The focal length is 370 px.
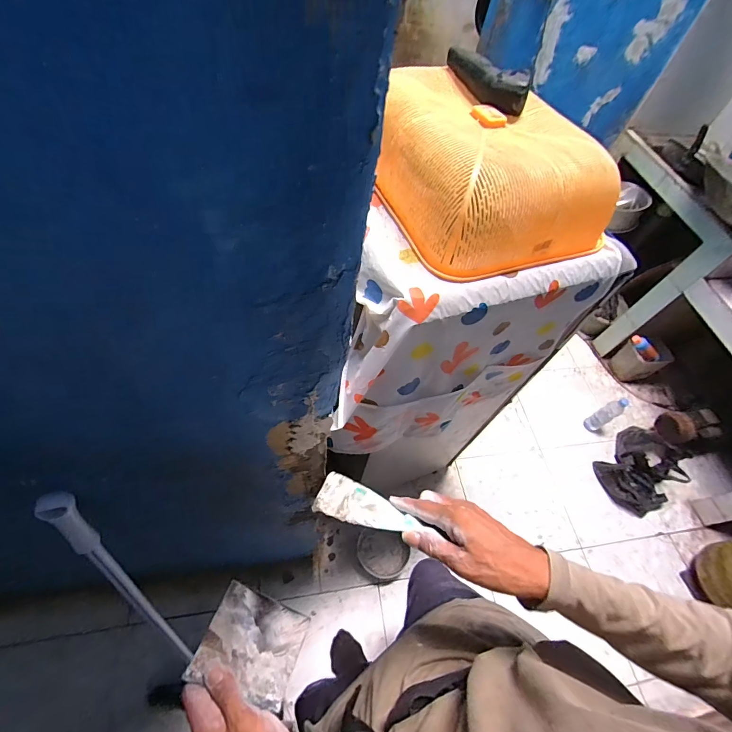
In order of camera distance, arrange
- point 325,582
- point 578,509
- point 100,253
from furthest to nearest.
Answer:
point 578,509 > point 325,582 > point 100,253

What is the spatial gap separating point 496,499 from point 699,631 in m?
1.223

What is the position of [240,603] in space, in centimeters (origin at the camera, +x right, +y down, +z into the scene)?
(-13.9, 26.4, 41.2)

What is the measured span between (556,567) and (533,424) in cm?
150.8

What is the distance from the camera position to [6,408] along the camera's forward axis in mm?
1039

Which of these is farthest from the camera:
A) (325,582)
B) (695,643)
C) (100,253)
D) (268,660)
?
(325,582)

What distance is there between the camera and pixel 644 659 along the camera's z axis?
31.6 centimetres

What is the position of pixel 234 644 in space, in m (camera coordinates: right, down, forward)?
(-0.140, 0.298, 0.397)

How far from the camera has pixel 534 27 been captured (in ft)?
4.636

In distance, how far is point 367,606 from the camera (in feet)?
4.102

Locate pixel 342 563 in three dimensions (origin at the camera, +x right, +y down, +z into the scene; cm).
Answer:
(-8.4, 69.1, 129.9)

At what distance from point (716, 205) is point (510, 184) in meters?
1.504

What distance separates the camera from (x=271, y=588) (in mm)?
1204

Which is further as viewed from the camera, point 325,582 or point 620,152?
point 620,152

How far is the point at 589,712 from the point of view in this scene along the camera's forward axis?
0.242 meters

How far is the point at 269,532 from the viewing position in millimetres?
1252

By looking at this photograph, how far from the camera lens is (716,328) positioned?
139.8cm

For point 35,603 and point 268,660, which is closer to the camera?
point 268,660

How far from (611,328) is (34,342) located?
7.850 ft

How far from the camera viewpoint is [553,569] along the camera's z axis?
323 mm

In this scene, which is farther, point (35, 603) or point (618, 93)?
point (618, 93)

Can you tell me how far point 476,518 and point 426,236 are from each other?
0.386m

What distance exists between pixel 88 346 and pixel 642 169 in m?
2.476
